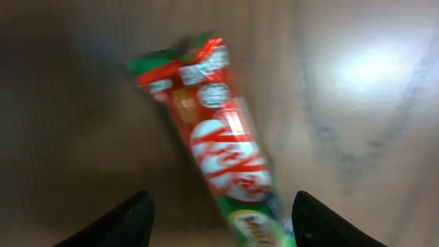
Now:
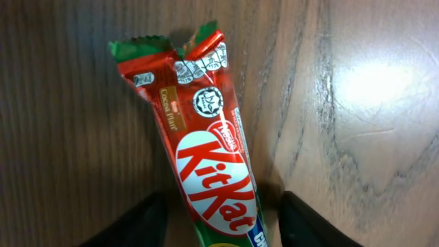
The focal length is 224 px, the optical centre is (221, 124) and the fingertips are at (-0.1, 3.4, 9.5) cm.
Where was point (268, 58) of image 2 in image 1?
[251, 53]
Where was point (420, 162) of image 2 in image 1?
[390, 132]
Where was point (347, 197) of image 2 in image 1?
[329, 166]
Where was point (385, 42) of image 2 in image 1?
[350, 35]
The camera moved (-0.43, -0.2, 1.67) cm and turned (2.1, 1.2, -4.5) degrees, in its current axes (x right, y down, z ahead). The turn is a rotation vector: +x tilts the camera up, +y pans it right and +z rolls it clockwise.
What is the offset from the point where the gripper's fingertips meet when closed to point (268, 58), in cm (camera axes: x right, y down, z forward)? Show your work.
Match in image 1: (251, 53)
Lens distortion: small
Corrected for the turn = (251, 53) rotated by (-2.1, -1.2, 4.5) degrees = (251, 64)
Parallax in x = 251 - 268 = -17 px
Pixels from centre = 251 - 221 = 30 px
Depth = (focal length * move right - pixels from centre * move ahead) / parallax = (224 * (-0.43) - 30 * 1.67) / (-17) = (-96.32 - 50.1) / (-17) = -146.42 / (-17) = 8.6 cm
Right of the camera = (x - centre x) * depth / focal length = (268 - 221) * 8.6 / 224 = 1.8 cm
Down from the camera = (y - centre y) * depth / focal length = (58 - 124) * 8.6 / 224 = -2.5 cm
Offset = (right, down, depth) - fingertips = (1.8, -2.5, 8.6) - (-0.1, 3.4, 9.5) = (1.9, -5.9, -0.9) cm
If I closed now, would that point be between the fingertips? no
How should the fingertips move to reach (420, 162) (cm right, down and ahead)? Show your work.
Match in image 1: (390, 132)
Lens distortion: small
Corrected for the turn = (390, 132) rotated by (-2.1, -1.2, 4.5) degrees = (382, 153)
Parallax in x = 382 - 420 = -38 px
Pixels from centre = 382 - 221 = 161 px
Depth = (focal length * move right - pixels from centre * move ahead) / parallax = (224 * (-0.43) - 161 * 1.67) / (-38) = (-96.32 - 268.87) / (-38) = -365.19 / (-38) = 9.6 cm
Right of the camera ~ 8.7 cm
Down from the camera ~ 1.7 cm
Offset = (right, down, depth) - fingertips = (8.7, 1.7, 9.6) - (-0.1, 3.4, 9.5) = (8.8, -1.7, 0.1) cm
If I closed now, would that point be between the fingertips? no
